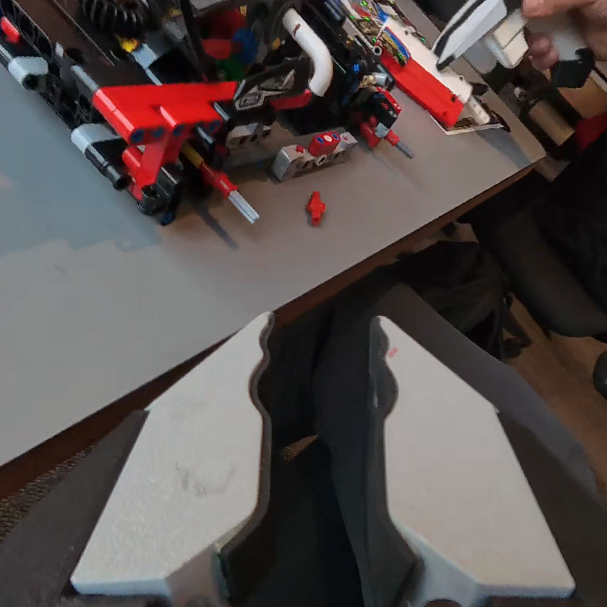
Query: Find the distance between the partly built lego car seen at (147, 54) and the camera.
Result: 0.177 m
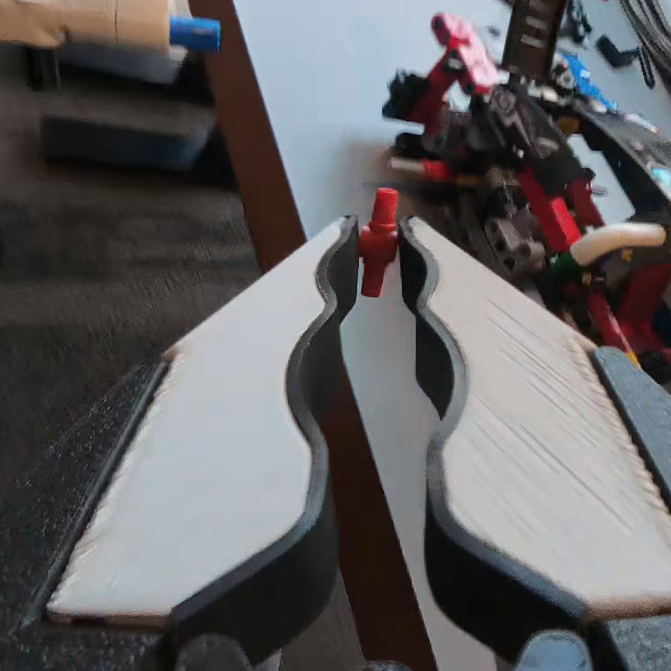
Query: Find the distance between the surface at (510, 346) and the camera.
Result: 0.096 m
